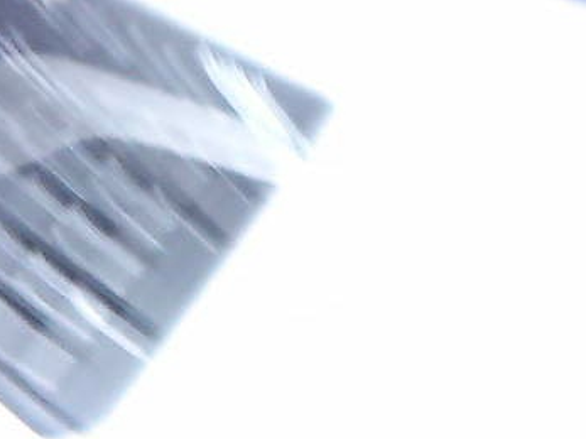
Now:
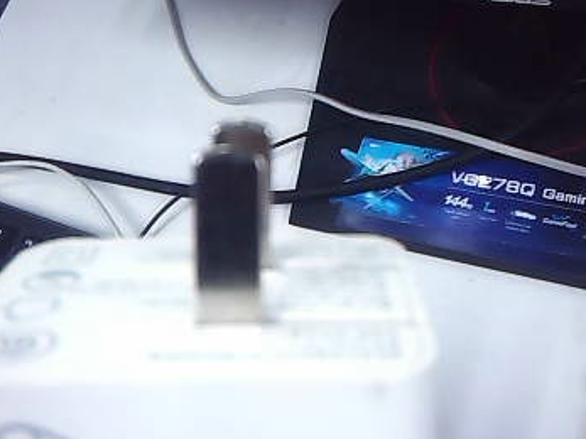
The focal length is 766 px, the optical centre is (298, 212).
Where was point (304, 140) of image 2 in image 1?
out of view
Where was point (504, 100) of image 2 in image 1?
out of view
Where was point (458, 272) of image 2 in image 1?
out of view
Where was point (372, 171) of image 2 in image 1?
out of view
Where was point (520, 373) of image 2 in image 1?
[583, 166]
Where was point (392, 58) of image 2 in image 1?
out of view
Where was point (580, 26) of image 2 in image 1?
out of view
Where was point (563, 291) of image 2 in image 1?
out of view
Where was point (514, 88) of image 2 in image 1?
out of view
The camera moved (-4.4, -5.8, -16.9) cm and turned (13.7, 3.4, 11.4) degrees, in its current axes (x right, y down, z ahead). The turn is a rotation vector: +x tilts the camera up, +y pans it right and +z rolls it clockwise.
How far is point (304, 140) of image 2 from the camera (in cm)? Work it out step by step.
Match in image 1: out of view, so can't triangulate
Depth: about 48.8 cm
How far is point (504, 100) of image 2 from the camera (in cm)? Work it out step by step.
Match in image 1: out of view, so can't triangulate
Depth: about 45.6 cm
